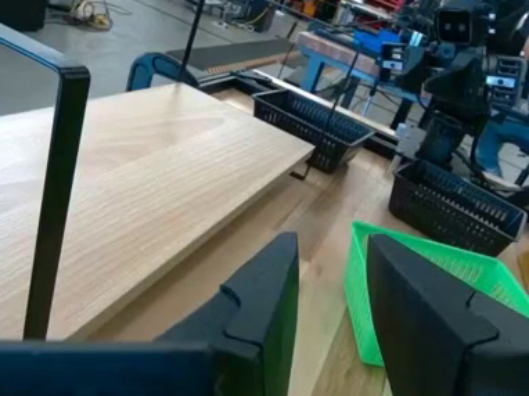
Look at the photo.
The left/right gap between the gripper fingers and the black basket at <449, 208> measures 16.0 cm right.
The left/right gap between the gripper fingers and the green basket at <479, 270> measures 15.1 cm right.
In the gripper's camera frame, the direction toward the green basket at <479, 270> is down.
Along where the gripper points, the separation between its tips and the black basket at <449, 208> is 37.5 cm.
